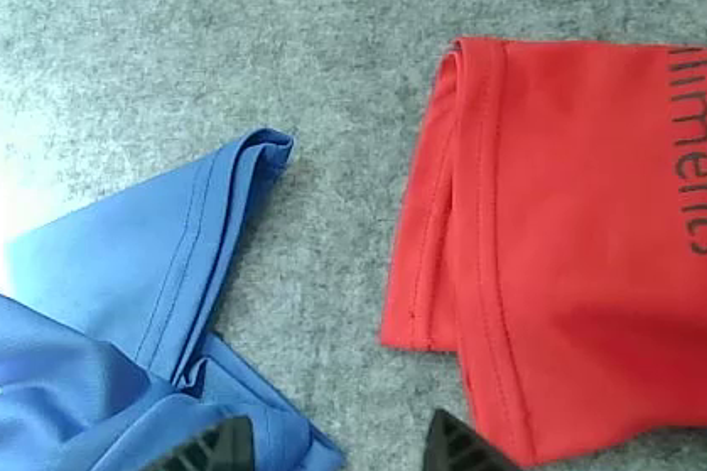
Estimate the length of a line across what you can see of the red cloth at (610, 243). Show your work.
Actual span ≈ 14.6 cm
Endpoints: (610, 46), (610, 444)
Span in the image = 444 − 46 = 398 px
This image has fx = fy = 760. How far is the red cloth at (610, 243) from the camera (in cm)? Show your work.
Distance from the camera = focal length × actual span ÷ span in the image = 760 × 14.6 ÷ 398 = 27.9 cm
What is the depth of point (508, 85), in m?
0.283
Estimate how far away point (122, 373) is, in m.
0.272
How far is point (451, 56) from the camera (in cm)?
29.9
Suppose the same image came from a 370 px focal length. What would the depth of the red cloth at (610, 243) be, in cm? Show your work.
Distance from the camera = focal length × actual span ÷ span in the image = 370 × 14.6 ÷ 398 = 13.6 cm
